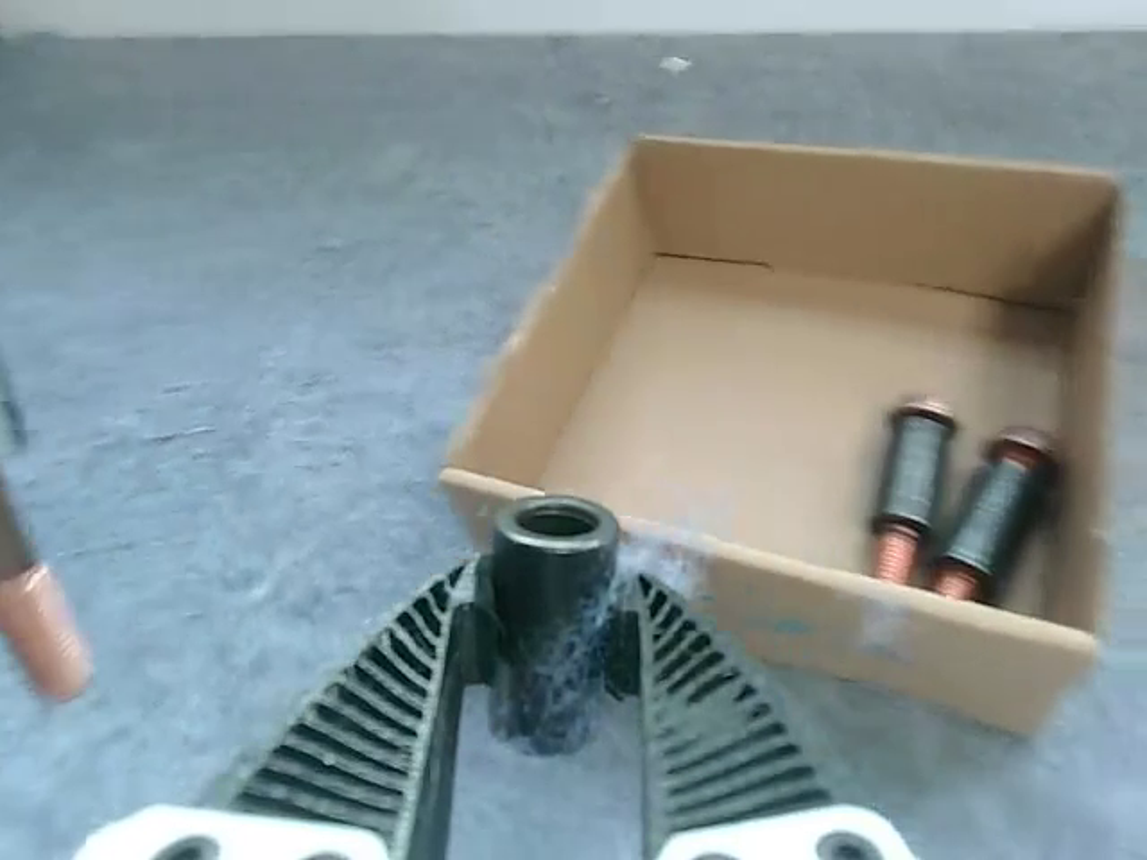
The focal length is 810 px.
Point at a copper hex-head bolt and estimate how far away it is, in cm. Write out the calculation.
Pixel: (914, 470)
Endpoints: (881, 485), (941, 495)
Size in the image = √((941 − 881)² + (495 − 485)²) = 61 px
Real size ≈ 1.6 cm
Depth = focal length × real size / size in the image = 810 × 1.6 / 61 = 21.2 cm
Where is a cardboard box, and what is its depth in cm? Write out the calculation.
Pixel: (703, 375)
Endpoints: (761, 656), (803, 149)
Size in the image = √((803 − 761)² + (656 − 149)²) = 509 px
Real size ≈ 15.6 cm
Depth = focal length × real size / size in the image = 810 × 15.6 / 509 = 24.8 cm
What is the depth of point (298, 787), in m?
0.081
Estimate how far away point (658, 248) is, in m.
0.308
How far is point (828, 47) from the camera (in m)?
0.381
